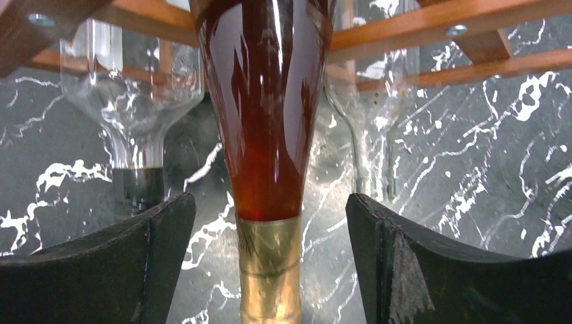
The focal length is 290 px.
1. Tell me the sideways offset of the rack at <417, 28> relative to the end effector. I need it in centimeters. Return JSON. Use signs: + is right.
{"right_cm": 6.1}
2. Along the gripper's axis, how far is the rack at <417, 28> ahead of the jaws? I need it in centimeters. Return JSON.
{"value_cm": 3.3}
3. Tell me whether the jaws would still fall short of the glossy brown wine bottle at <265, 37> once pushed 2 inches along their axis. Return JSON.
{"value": false}
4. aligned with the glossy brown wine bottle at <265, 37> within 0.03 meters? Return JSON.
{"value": false}
